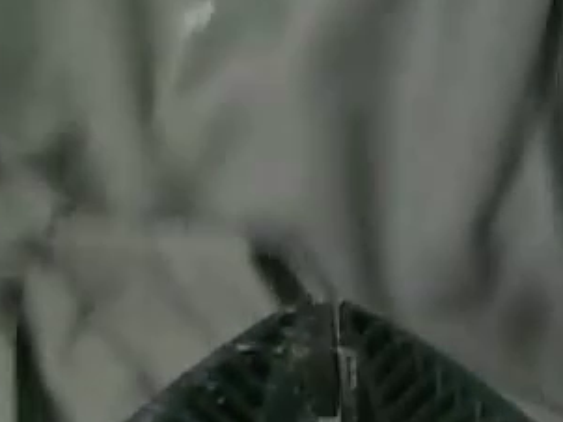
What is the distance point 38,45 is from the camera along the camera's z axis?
175mm

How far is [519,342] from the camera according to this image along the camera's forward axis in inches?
6.74

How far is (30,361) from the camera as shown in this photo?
18.2cm

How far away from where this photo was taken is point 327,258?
169mm

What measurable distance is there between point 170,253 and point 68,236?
0.069ft

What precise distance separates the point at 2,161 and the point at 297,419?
91mm

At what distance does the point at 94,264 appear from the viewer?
0.18 m

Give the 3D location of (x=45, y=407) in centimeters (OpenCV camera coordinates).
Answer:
(-4.8, 4.0, 18.3)

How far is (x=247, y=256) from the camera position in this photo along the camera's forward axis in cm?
17.1

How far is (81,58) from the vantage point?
17.4 centimetres

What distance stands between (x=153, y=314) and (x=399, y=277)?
5.1 cm

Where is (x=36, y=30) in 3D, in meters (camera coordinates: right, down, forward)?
(-0.047, -0.035, 0.175)

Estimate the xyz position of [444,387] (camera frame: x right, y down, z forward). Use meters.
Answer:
(0.021, 0.023, 0.110)

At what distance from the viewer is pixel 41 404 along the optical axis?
0.18 m

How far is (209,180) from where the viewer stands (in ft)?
0.56

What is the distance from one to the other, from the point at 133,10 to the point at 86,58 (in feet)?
0.04
